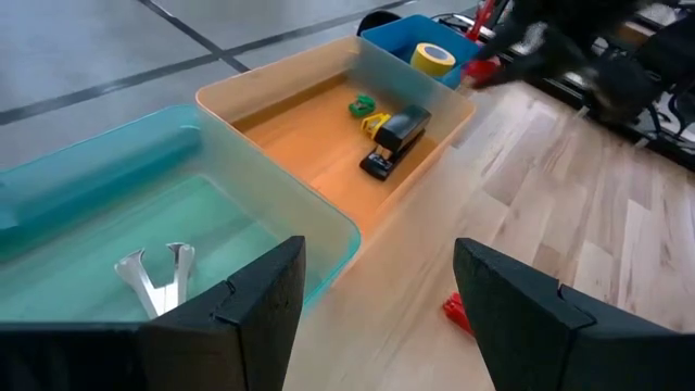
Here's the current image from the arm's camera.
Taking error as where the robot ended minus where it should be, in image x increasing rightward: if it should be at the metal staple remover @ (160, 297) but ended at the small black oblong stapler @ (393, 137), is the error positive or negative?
Positive.
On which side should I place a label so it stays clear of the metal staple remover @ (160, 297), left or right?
Right.
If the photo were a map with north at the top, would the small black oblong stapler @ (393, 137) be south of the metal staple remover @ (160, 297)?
No.
